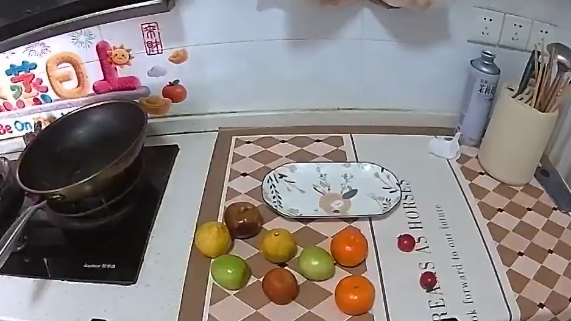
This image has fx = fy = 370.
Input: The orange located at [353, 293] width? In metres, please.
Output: 0.064 m or so.
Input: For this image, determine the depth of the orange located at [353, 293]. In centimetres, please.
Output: Around 55.9 cm.
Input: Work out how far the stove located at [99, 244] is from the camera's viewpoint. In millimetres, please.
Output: That's 691 mm.
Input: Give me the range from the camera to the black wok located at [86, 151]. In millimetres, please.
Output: I'd say 796 mm.
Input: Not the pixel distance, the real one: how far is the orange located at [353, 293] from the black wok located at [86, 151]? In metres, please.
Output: Somewhere around 0.670 m.
